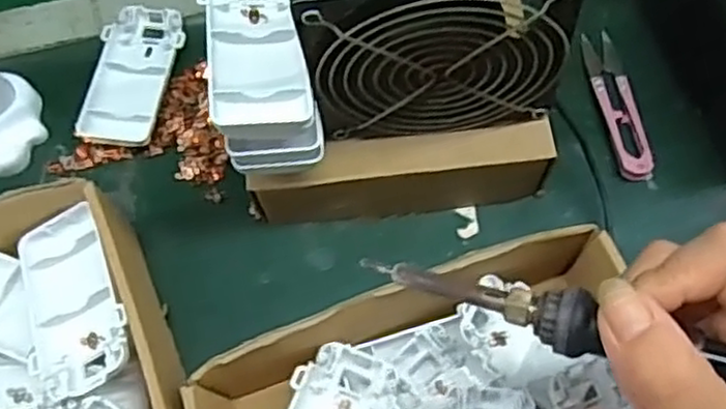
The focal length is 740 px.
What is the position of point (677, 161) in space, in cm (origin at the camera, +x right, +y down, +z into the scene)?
(18.8, -2.7, 43.6)

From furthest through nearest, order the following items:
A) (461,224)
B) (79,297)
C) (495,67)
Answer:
(461,224) > (79,297) > (495,67)

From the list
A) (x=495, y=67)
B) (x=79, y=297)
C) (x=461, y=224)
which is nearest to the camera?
(x=495, y=67)

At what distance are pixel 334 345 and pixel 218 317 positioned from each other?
3.31 inches

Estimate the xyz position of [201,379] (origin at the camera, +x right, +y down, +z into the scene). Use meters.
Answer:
(-0.072, 0.078, 0.339)

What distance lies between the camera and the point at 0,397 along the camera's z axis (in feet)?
1.24

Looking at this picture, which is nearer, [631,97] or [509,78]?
[509,78]

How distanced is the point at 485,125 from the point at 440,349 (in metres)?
0.12

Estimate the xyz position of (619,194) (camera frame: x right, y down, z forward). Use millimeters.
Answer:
(148, -7, 422)

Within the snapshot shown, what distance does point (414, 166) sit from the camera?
39.4cm

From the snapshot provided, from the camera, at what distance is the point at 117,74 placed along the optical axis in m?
0.46

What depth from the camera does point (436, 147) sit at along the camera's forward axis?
1.299 feet

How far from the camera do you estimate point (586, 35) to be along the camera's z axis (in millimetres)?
471

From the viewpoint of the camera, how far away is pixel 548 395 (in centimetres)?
34.8

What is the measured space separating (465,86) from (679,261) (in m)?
0.14

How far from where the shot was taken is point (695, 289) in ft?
0.77

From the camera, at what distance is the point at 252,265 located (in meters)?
0.43

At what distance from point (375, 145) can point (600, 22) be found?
0.19 meters

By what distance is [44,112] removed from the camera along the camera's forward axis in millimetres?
467

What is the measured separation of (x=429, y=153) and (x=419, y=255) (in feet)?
0.20

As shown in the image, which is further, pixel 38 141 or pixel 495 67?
pixel 38 141

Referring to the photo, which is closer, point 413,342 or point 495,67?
point 495,67

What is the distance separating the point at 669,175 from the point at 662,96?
2.17 inches
